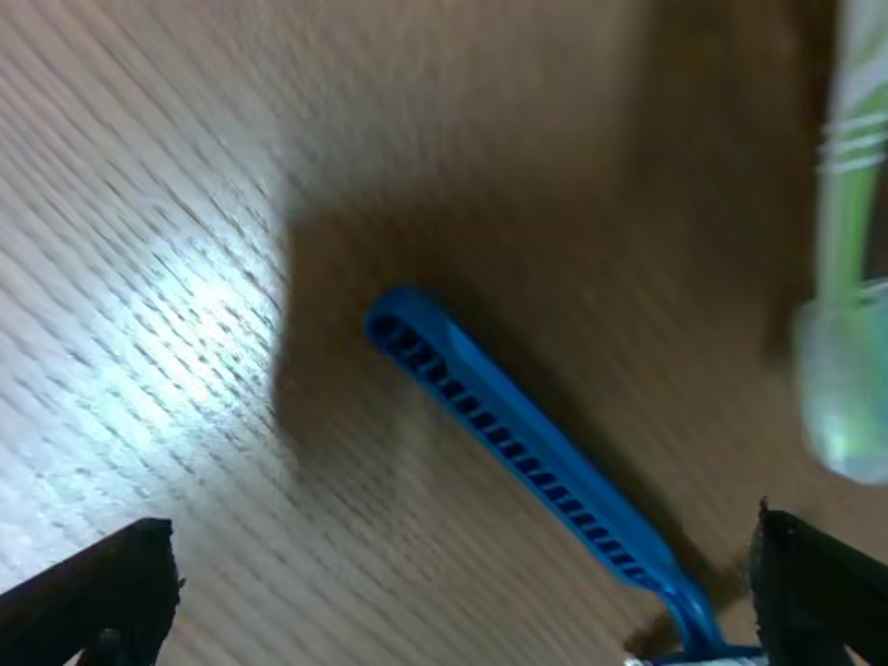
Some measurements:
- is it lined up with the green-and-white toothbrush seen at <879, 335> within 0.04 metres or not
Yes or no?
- No
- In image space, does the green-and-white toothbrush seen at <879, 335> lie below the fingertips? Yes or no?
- No
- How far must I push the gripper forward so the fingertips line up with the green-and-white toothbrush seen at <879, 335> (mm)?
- Around 29 millimetres
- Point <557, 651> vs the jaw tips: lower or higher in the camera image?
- Lower
